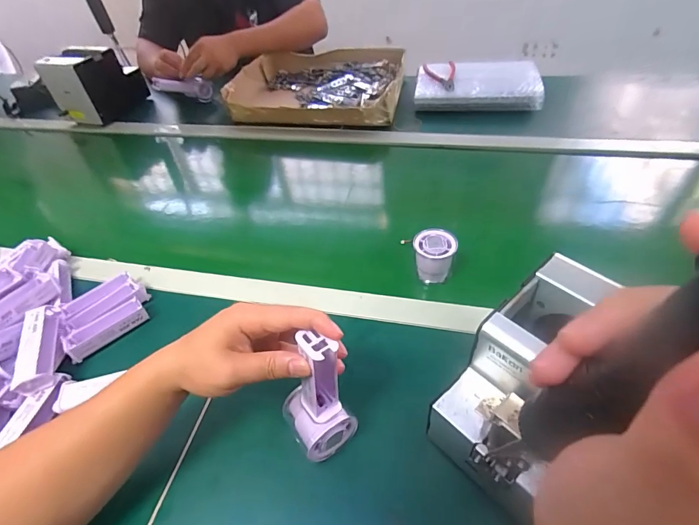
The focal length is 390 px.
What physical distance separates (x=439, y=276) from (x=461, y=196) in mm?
450

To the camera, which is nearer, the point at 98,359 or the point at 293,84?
the point at 98,359

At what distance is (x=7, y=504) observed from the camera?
0.32 m

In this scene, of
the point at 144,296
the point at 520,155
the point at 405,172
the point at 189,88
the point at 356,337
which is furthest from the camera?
the point at 189,88

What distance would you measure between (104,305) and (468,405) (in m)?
0.49

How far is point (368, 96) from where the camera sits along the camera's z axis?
903 mm

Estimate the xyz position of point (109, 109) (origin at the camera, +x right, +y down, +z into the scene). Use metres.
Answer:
(-0.615, -0.393, 1.009)

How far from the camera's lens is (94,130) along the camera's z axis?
1.00 meters

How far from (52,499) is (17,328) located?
10.64 inches

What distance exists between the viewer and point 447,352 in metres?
0.47

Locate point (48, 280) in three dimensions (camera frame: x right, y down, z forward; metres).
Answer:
(-0.424, 0.026, 0.554)

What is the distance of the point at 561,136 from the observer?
79.8 centimetres

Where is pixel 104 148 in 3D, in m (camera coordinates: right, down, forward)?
(-0.658, -0.306, 1.057)

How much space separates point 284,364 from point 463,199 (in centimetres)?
72.8

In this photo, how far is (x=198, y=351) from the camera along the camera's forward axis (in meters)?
0.33

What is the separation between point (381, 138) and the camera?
2.770 feet

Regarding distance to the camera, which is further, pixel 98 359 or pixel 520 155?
pixel 520 155

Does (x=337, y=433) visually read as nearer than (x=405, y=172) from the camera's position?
Yes

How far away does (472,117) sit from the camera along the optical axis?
0.86 meters

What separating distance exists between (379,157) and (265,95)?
0.40 metres

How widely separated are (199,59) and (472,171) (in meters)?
0.70

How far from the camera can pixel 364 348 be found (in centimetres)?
49.9

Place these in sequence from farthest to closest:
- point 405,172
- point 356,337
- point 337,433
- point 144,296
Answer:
point 405,172 → point 144,296 → point 356,337 → point 337,433
